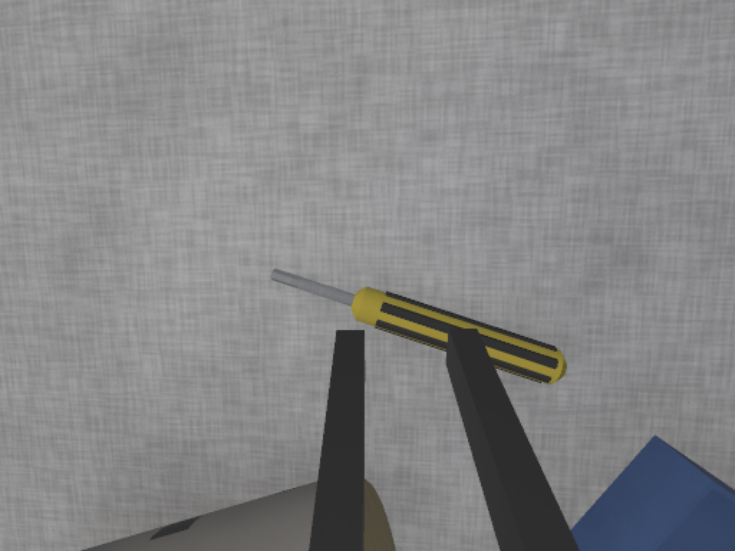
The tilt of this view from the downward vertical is 8°.
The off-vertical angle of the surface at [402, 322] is 83°.
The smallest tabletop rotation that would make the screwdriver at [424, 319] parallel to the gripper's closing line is 19°.
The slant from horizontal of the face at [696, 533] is 0°.
